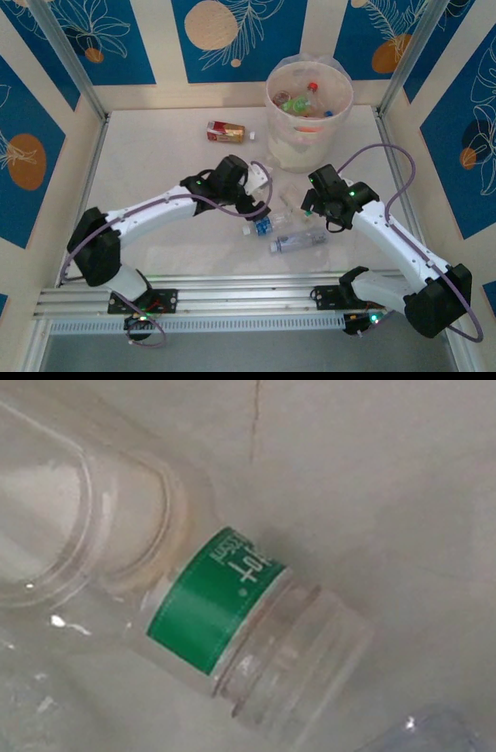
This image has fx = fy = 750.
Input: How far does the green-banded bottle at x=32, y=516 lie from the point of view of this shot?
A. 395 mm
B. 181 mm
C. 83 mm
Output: B
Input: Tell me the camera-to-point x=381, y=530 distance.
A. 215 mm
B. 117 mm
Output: A
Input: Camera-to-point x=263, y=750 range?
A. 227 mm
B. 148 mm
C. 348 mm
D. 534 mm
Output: A
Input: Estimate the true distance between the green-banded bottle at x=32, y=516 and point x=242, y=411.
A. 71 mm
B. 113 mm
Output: A
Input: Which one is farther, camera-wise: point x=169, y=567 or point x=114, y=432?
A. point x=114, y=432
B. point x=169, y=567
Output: A
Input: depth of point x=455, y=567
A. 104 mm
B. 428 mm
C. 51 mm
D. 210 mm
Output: D
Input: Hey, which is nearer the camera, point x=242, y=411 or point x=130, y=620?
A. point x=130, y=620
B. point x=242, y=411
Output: A
